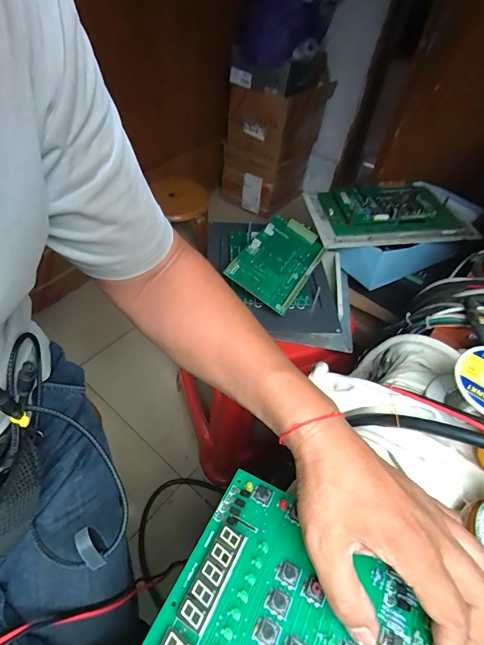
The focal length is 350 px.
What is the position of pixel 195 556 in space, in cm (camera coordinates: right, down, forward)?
(-3.5, 17.4, 26.3)

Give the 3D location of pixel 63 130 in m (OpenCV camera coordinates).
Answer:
(-0.098, -0.105, 0.190)

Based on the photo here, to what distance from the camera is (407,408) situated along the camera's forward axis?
342mm

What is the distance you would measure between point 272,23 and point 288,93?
0.633 feet

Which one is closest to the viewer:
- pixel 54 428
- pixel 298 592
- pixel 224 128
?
pixel 298 592

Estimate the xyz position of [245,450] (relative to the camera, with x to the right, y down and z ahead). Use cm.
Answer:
(0.9, 31.1, 86.1)

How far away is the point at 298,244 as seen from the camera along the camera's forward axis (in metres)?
0.66

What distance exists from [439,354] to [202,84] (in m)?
1.40

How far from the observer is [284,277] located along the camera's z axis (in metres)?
0.60

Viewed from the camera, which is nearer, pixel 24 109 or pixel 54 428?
pixel 24 109

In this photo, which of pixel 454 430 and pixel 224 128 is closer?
pixel 454 430

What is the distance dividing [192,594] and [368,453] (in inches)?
6.01

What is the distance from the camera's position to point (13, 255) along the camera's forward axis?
207 millimetres

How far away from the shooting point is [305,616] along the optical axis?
0.24 m

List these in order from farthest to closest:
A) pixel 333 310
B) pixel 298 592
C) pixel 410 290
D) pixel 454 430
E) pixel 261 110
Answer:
1. pixel 261 110
2. pixel 410 290
3. pixel 333 310
4. pixel 454 430
5. pixel 298 592

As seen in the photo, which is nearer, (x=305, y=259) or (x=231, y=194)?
(x=305, y=259)

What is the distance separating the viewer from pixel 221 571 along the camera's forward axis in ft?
0.82

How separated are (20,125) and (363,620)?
0.33 metres

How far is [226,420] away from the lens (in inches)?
35.16

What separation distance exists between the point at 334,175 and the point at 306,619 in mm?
1627

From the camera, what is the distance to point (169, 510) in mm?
867

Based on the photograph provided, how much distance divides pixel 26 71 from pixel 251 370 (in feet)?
0.74

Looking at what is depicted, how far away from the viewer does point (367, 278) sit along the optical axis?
2.378 ft
